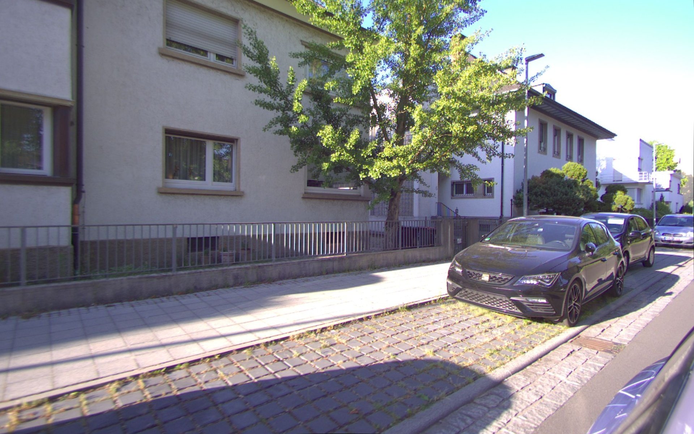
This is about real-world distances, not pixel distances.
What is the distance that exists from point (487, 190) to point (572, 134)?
33.4 feet

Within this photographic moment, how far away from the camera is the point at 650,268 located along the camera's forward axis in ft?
31.5

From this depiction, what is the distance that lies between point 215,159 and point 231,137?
2.42 ft

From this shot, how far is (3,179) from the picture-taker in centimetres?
595

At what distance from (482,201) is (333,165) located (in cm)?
1554

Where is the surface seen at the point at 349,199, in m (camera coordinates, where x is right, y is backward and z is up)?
(0.23, -12.09, 0.44)

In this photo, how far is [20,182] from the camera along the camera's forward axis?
6.10m

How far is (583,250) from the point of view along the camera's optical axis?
5.28 metres

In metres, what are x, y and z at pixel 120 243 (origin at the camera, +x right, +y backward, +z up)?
(-4.82, -7.79, -0.65)

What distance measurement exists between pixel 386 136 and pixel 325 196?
269cm

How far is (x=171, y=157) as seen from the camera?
898 centimetres

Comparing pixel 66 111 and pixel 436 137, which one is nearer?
pixel 66 111

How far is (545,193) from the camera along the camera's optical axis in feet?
60.3

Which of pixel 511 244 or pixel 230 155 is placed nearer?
pixel 511 244

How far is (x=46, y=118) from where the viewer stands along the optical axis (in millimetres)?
6506

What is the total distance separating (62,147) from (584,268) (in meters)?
8.80

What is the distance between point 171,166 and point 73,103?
263 cm

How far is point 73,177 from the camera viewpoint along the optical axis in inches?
257

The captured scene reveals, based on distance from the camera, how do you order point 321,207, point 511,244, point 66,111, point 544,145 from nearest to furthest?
point 511,244 → point 66,111 → point 321,207 → point 544,145

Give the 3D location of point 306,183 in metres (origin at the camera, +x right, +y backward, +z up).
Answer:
(-1.34, -13.41, 1.05)

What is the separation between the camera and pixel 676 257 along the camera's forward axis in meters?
11.8

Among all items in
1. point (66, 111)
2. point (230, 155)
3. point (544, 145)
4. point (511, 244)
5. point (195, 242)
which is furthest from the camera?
point (544, 145)
